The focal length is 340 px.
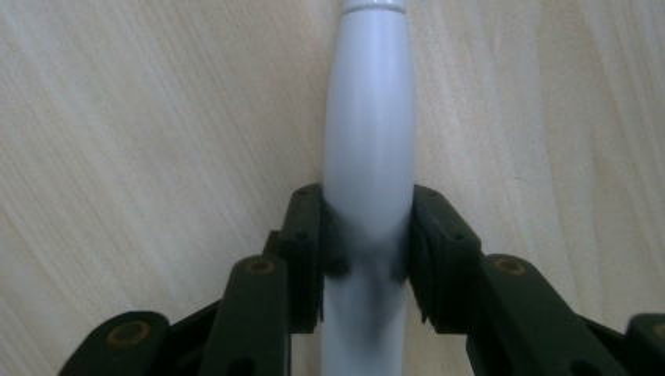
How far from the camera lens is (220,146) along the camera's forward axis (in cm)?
10.6

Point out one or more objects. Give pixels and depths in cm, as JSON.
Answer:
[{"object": "white handle", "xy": [369, 157], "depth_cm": 7.5}]

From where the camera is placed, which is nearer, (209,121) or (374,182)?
(374,182)

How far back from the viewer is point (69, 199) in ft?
0.365

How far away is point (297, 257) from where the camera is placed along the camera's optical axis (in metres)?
0.068

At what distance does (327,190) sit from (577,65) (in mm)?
83

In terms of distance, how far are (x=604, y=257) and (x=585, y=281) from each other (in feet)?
0.033

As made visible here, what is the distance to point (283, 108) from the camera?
0.339ft

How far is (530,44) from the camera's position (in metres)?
0.098

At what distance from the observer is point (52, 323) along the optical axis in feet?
0.406

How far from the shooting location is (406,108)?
76 mm

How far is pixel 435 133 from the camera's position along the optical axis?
105 millimetres

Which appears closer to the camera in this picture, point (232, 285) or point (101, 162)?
point (232, 285)

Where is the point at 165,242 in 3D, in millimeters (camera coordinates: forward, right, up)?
(115, -56, -18)

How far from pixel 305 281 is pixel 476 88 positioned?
0.248ft

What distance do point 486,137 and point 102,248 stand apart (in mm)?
131

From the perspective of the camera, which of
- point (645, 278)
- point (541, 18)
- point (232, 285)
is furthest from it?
point (645, 278)

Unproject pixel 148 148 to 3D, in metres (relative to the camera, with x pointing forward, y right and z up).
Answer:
(0.107, -0.058, 0.012)
